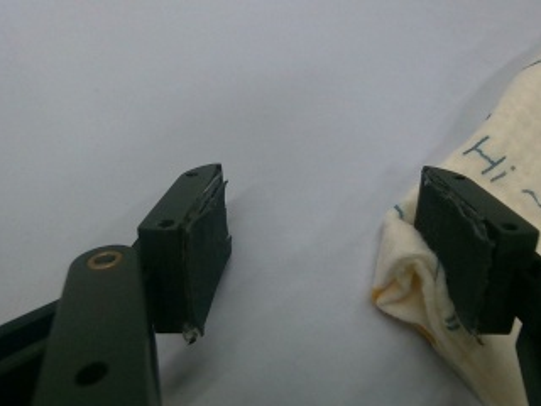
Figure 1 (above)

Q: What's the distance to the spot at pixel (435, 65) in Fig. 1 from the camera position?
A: About 0.143 metres.
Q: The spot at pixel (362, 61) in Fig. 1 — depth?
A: About 0.144 metres.
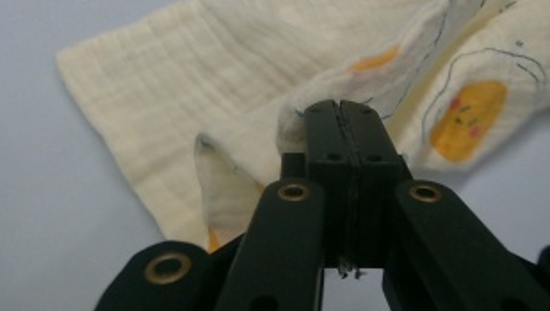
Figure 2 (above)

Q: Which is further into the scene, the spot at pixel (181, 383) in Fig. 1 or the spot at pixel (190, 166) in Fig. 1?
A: The spot at pixel (190, 166) in Fig. 1.
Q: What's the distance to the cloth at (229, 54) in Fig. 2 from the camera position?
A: About 0.213 metres.
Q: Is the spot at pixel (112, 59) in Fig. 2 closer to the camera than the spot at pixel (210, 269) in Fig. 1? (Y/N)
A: N.
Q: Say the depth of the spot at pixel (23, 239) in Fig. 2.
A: About 0.170 metres.
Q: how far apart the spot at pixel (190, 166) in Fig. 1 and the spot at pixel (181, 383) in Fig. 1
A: About 0.063 metres.
